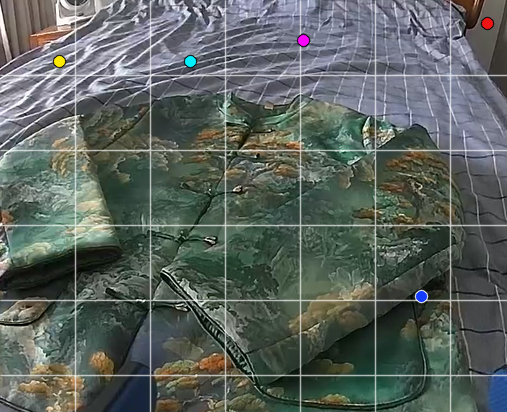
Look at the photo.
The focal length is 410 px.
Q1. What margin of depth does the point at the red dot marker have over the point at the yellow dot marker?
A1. 63.2 cm.

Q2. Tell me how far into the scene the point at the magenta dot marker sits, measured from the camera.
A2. Maybe 120.9 cm.

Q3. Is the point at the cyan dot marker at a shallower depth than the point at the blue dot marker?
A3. nope

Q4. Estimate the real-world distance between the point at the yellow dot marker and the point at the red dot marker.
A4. They're about 196.5 cm apart.

